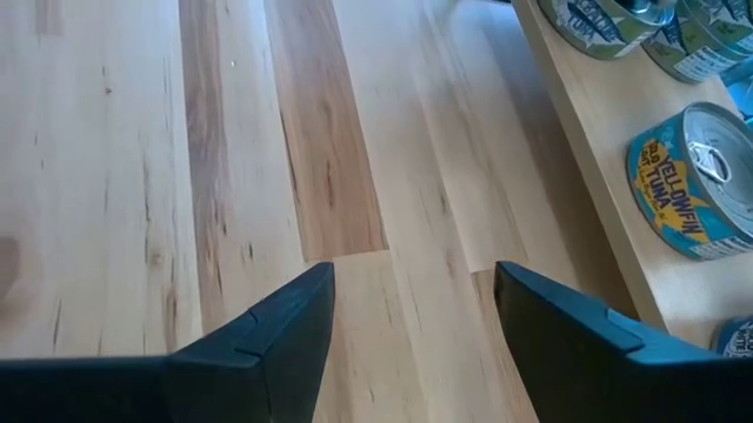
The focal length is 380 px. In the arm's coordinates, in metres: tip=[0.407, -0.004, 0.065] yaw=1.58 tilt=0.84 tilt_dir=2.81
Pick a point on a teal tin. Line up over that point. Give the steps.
Teal tin: pixel (690, 176)
Spot straight below the gripper: (348, 315)
Error right in the picture ≈ 0.151 m
Error up in the picture ≈ 0.066 m
Picture right, in the arm's axes = (cos(yaw), sin(yaw)) = (cos(1.58), sin(1.58)) = (-0.009, 1.000)
Picture up, in the arm's axes = (-sin(yaw), cos(yaw)) = (-1.000, -0.009)
Move = error right * picture right + error up * picture up = 0.151 * (-0.009, 1.000) + 0.066 * (-1.000, -0.009) = (-0.067, 0.150) m
Goal = tip + move = (0.407, -0.004) + (-0.067, 0.150) = (0.340, 0.146) m
Distance to move = sqrt((-0.067)^2 + 0.150^2) = 0.164 m
Already lined up (within 0.02 m)? 0.164 >= 0.02, so no
